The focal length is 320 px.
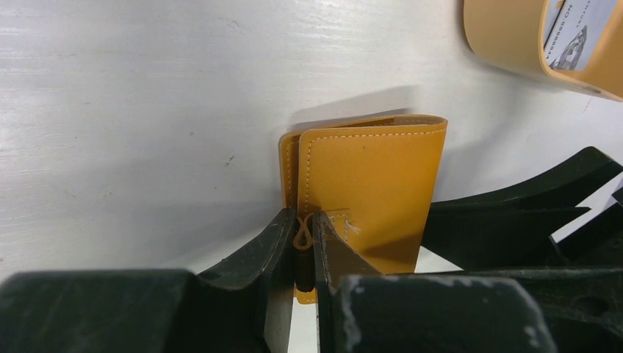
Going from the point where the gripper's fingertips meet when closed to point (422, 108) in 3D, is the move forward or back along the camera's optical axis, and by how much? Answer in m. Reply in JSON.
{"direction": "forward", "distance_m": 0.028}

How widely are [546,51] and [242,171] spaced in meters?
0.162

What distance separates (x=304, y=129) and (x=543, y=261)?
0.153 metres

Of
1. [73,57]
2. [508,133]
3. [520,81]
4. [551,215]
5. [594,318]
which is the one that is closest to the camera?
[73,57]

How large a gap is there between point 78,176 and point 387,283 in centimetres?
11.1

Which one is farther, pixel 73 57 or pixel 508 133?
pixel 508 133

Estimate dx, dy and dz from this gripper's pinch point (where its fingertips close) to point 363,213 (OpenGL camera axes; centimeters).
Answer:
(2.8, 0.0, -0.8)

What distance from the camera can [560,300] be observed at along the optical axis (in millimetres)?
123

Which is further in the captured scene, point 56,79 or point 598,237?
point 598,237

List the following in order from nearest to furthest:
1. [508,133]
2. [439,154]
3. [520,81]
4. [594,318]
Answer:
1. [594,318]
2. [439,154]
3. [520,81]
4. [508,133]

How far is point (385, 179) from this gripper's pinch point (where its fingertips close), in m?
0.041

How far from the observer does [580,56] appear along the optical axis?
7.06 inches

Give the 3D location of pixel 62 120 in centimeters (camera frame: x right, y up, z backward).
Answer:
(-7.6, 1.8, -9.5)

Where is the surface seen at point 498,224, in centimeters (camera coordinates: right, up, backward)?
(10.6, -2.6, -18.3)

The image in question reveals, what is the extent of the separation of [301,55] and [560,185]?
152 mm

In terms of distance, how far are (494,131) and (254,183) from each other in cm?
18.5

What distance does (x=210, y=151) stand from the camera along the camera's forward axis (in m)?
0.124

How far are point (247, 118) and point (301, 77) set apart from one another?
0.091 ft

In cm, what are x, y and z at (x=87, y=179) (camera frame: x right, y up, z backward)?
(-7.6, 0.0, -10.5)

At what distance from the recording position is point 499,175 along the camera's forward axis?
26.7cm

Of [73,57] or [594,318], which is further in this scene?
[594,318]

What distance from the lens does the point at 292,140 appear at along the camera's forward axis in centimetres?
13.8

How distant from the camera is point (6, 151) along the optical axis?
0.299 feet

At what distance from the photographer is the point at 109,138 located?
0.339ft

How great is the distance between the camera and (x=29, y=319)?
3.1 cm

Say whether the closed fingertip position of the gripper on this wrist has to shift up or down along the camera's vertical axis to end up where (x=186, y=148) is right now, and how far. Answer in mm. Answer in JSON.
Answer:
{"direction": "up", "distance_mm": 28}

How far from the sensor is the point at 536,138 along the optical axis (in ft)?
0.898
